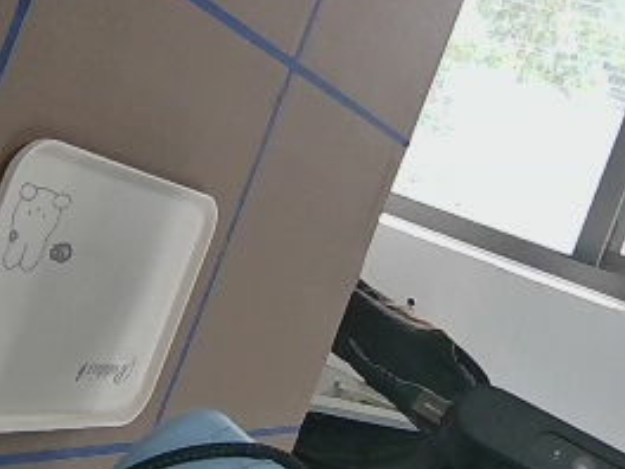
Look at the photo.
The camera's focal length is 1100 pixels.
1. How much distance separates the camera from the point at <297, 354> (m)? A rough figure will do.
1.33m
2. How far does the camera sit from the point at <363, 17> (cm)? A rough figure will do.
117cm
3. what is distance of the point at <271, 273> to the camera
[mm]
1186mm
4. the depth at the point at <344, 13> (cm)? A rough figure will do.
112cm
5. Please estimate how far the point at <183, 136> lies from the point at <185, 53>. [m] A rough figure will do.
0.08m
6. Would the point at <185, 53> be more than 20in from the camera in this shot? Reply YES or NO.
YES
